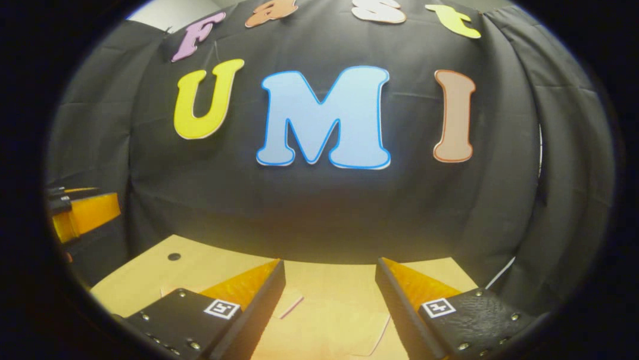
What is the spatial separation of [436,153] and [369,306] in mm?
493

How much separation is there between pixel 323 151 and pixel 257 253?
44.8 centimetres

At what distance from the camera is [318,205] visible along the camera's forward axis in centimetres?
51.7

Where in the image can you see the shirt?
[318,332]

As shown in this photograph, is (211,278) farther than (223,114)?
No

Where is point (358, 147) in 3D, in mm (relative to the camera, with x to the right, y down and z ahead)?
(96, -92, 465)

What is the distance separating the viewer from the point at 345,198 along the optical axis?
50.3 centimetres

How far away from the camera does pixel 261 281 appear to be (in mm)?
107

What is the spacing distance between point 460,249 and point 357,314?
0.460 m

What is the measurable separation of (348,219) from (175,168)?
2.075ft

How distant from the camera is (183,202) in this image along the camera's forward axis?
1.883 ft

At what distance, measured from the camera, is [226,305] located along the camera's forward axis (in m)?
0.066

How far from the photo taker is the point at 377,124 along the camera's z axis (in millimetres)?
453

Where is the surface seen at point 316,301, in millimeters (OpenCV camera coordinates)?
(-13, 349, 394)

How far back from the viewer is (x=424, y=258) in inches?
21.14

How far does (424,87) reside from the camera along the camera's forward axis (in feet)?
1.409
